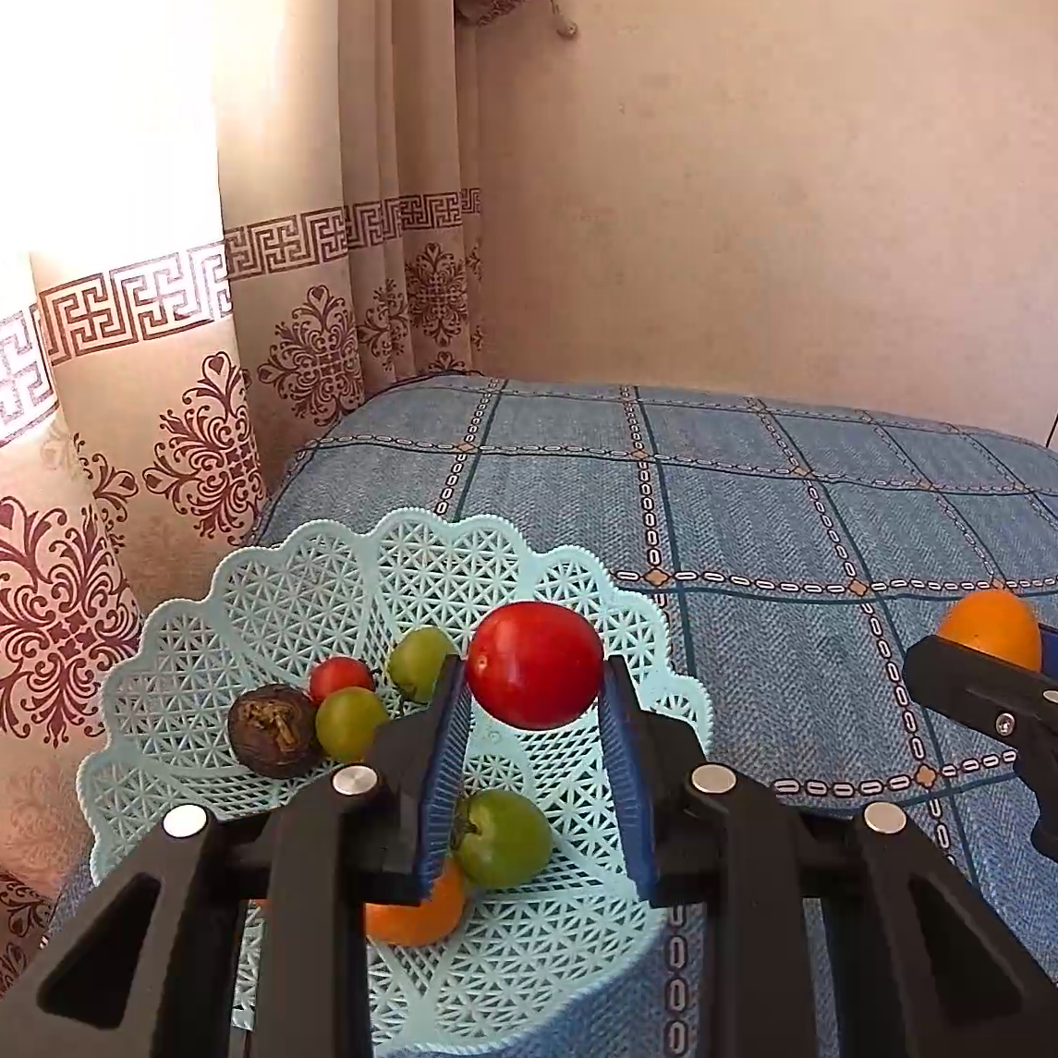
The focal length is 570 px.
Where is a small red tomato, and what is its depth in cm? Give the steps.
Pixel: (533, 666)
Endpoints: (467, 665), (601, 665)
Span in the image = 601 - 467 = 134 px
Real span ≈ 2.7 cm
Depth = focal length × real span / span in the image = 570 × 2.7 / 134 = 11.5 cm
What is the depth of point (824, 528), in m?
0.340
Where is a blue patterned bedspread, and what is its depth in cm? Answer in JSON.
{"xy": [800, 545], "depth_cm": 32.7}
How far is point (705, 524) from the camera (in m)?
0.334
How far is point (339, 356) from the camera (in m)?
0.492
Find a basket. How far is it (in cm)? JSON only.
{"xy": [333, 590], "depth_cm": 24.5}
